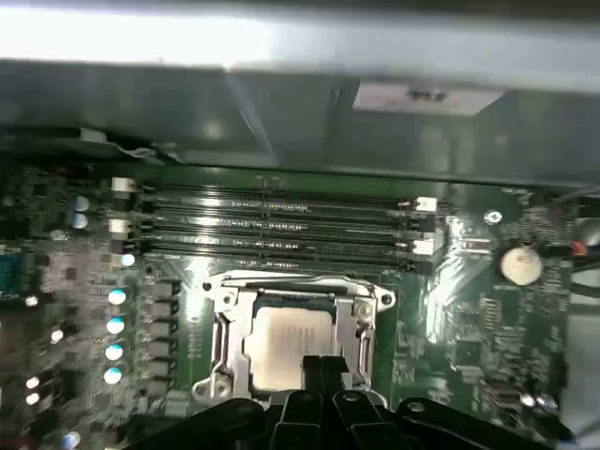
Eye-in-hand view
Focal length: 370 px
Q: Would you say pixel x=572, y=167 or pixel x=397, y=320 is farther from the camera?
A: My answer is pixel x=397, y=320.
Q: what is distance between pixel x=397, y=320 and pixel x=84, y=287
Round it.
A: I get 17 cm.
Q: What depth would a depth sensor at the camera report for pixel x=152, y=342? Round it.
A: It's 20 cm away.
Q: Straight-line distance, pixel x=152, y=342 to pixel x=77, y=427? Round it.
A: ~7 cm
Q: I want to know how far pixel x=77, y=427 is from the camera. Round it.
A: It's about 20 cm away.
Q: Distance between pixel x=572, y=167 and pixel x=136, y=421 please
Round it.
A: approx 24 cm
